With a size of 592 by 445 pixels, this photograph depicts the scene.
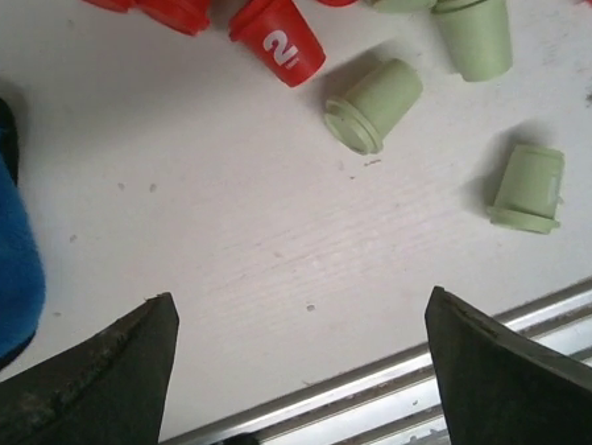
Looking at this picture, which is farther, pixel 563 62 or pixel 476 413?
pixel 563 62

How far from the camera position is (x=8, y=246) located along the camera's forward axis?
0.850 feet

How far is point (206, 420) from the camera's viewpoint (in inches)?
12.79

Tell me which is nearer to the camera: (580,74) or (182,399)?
(580,74)

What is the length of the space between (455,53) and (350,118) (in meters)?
0.063

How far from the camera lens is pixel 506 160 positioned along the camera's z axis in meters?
0.295

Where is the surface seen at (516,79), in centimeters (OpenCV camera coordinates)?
(11.8, -7.7, 28.3)

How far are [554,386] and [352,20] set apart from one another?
0.740 feet

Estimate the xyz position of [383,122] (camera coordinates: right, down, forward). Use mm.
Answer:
(42, -49, 254)

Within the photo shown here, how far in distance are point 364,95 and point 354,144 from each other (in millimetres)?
26

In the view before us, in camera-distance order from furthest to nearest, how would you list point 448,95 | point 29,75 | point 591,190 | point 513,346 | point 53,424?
point 591,190
point 448,95
point 29,75
point 513,346
point 53,424

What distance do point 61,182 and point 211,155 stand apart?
8.3 cm

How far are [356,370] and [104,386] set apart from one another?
0.257 meters

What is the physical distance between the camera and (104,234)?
284 millimetres

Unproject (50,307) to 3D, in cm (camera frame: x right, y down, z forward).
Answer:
(-14.4, 4.9, 29.3)

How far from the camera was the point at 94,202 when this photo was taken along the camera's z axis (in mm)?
279

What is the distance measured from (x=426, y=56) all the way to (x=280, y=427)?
0.788ft

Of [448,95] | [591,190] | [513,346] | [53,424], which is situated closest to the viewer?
[53,424]

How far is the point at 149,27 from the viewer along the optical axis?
0.841 ft

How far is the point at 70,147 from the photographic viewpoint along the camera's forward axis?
26.9 cm

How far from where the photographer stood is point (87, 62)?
0.846 ft

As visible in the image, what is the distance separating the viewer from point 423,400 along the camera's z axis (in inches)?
13.20
